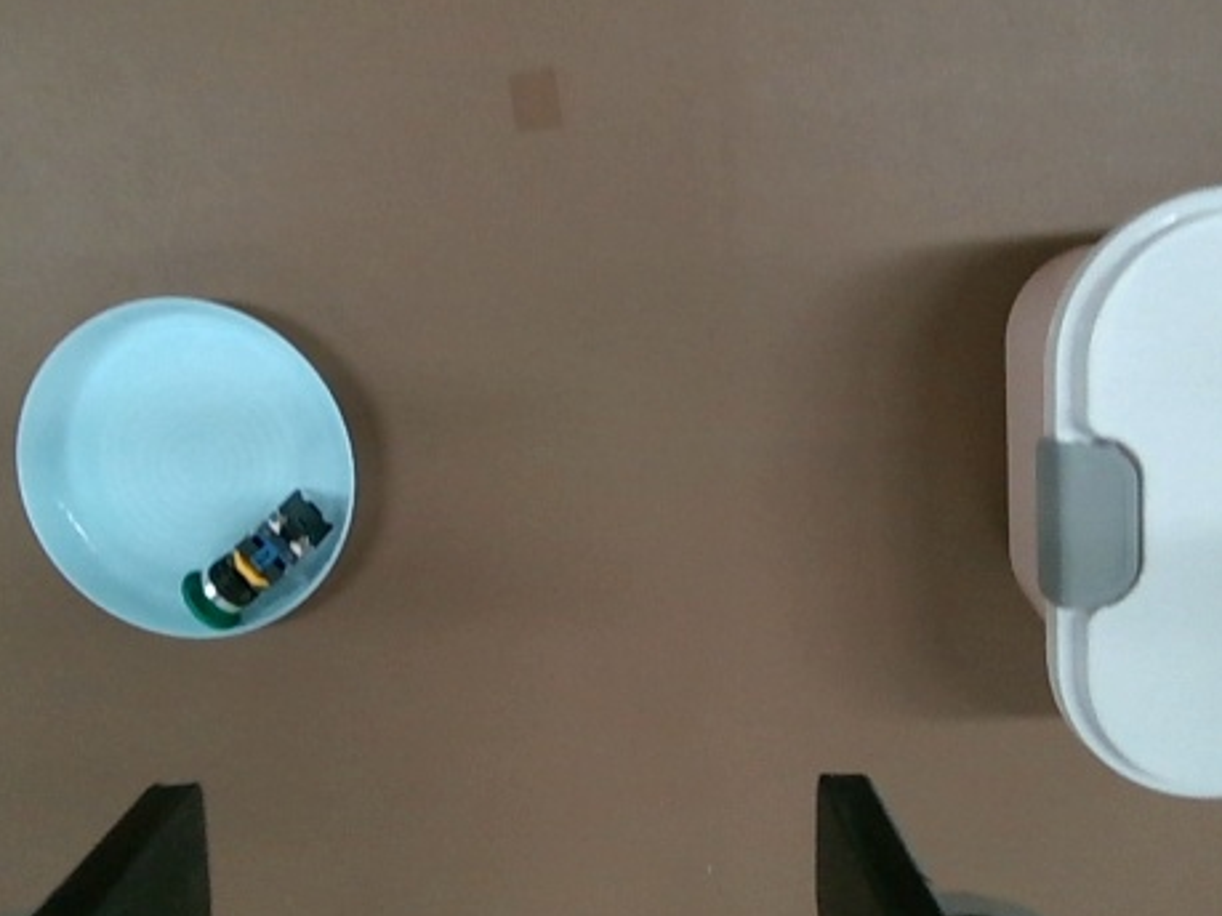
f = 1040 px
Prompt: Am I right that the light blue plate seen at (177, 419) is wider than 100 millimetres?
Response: yes

